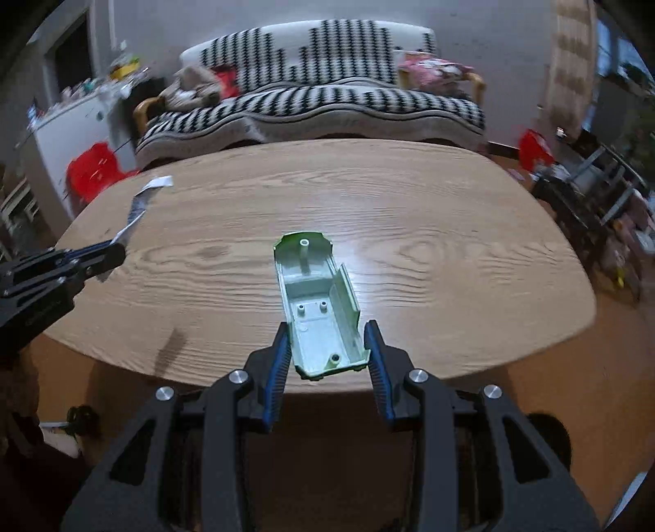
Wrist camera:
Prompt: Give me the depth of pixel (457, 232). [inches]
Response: 11.9 inches

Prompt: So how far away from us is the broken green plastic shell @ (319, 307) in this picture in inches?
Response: 5.0 inches

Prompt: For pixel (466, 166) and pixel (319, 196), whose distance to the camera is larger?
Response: pixel (466, 166)

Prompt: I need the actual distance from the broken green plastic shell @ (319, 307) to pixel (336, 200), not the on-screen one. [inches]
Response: 10.1 inches

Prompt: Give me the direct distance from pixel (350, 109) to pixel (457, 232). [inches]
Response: 30.2 inches

